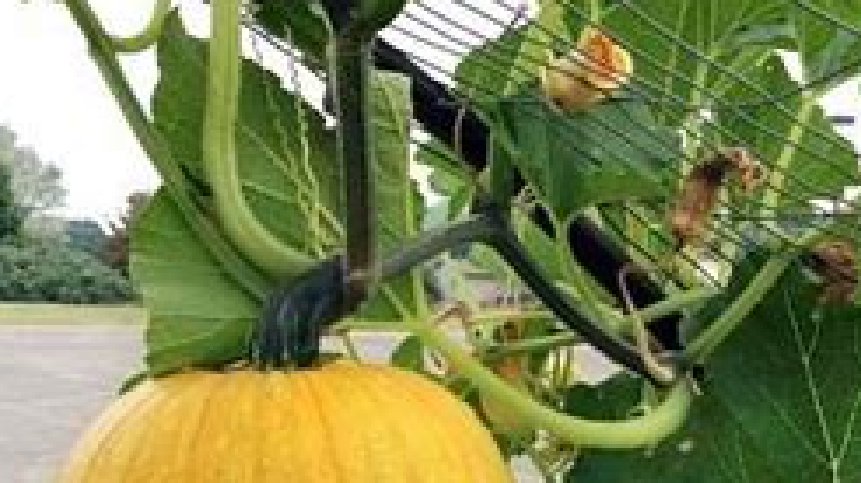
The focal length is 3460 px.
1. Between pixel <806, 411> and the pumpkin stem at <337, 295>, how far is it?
Estimated: 0.30 meters.
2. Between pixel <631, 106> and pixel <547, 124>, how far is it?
Estimated: 0.05 meters.
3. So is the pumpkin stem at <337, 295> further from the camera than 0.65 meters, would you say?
Yes.
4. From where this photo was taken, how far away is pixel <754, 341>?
Approximately 1.60 meters.
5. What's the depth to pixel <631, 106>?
Roughly 1.53 meters from the viewpoint.
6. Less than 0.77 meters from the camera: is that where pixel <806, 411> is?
No.
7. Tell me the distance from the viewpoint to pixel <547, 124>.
About 1.50 meters from the camera.
